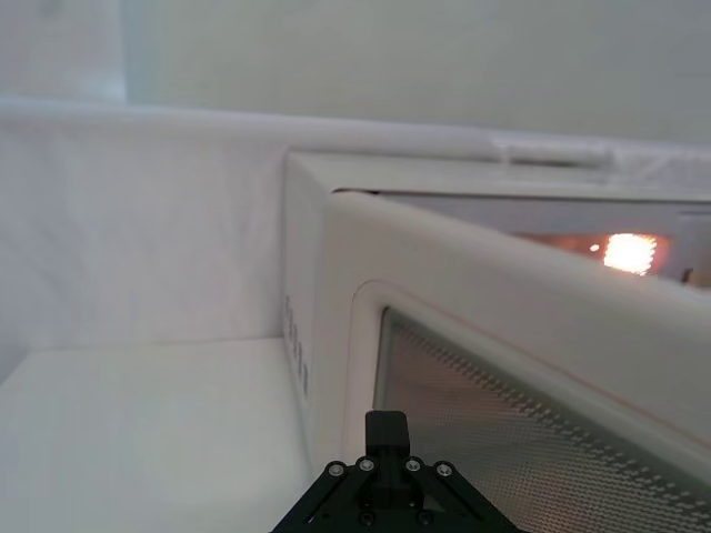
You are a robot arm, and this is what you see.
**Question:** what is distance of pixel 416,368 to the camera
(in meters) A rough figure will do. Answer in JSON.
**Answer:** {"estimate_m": 0.24}

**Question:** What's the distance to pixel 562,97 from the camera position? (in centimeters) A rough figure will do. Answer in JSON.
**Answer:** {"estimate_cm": 74}

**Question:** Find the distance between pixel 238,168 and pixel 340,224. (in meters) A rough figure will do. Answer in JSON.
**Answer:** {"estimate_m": 0.31}

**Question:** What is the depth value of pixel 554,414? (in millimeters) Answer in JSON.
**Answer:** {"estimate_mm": 175}

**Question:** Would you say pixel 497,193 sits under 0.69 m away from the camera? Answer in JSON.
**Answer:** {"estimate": true}

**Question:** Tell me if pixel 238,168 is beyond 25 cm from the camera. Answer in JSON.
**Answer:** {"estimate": true}

